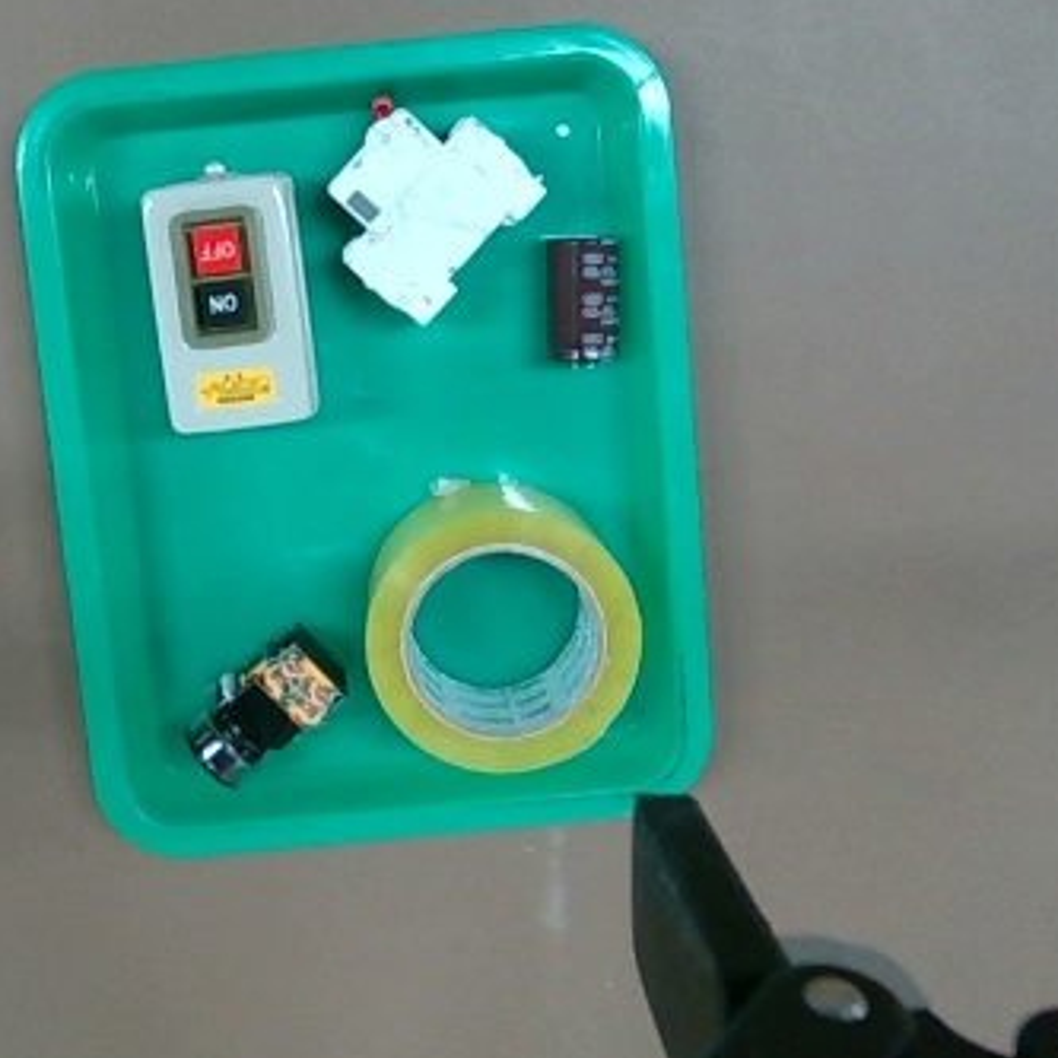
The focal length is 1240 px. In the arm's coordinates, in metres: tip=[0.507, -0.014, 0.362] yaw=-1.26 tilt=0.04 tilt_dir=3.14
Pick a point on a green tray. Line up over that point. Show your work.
Green tray: at (122, 535)
Going straight down, the gripper lands at: (341, 392)
Gap right in the image: about -0.094 m
Gap up in the image: about -0.058 m
Image right, in the arm's axes = (cos(yaw), sin(yaw)) = (cos(-1.26), sin(-1.26)) = (0.306, -0.952)
Image up, in the arm's axes = (-sin(yaw), cos(yaw)) = (0.952, 0.306)
Move = gap right * image right + gap up * image up = -0.094 * (0.306, -0.952) + (-0.058) * (0.952, 0.306) = (-0.084, 0.072) m
New position = tip + move = (0.507, -0.014) + (-0.084, 0.072) = (0.423, 0.058) m
Length of the move = sqrt((-0.084)^2 + 0.072^2) = 0.111 m
Lined up before the move (within 0.02 m)? 0.111 >= 0.02, so no
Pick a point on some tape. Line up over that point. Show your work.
Tape: at (509, 627)
Going straight down, the gripper lands at: (341, 392)
Gap right in the image: about 0.072 m
Gap up in the image: about -0.106 m
Image right, in the arm's axes = (cos(yaw), sin(yaw)) = (cos(-1.26), sin(-1.26)) = (0.306, -0.952)
Image up, in the arm's axes = (-sin(yaw), cos(yaw)) = (0.952, 0.306)
Move = gap right * image right + gap up * image up = 0.072 * (0.306, -0.952) + (-0.106) * (0.952, 0.306) = (-0.079, -0.101) m
New position = tip + move = (0.507, -0.014) + (-0.079, -0.101) = (0.428, -0.115) m
Length of the move = sqrt((-0.079)^2 + (-0.101)^2) = 0.128 m
Lined up before the move (within 0.02 m)? 0.128 >= 0.02, so no
